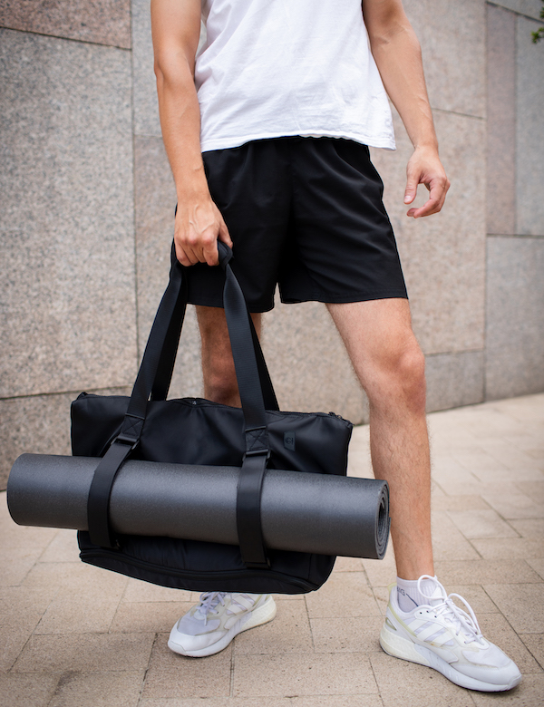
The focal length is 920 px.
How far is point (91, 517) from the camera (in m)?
1.47
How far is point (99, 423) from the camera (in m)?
1.57
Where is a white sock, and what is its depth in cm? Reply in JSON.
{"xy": [413, 593], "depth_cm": 161.1}
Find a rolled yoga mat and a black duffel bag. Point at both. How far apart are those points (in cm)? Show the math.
Rolled yoga mat: pixel (206, 503), depth ~ 143.7 cm
Black duffel bag: pixel (205, 447), depth ~ 153.2 cm
Offset in the image plane ~ 7.8 cm
Depth offset = 153.2 - 143.7 = 9.5 cm
Straight-line distance = sqrt(offset in the image plane**2 + depth offset**2) = sqrt(7.8**2 + 9.5**2) = 12.3 cm
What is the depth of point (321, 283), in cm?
162.9
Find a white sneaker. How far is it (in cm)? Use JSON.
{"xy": [447, 642], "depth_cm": 157.1}
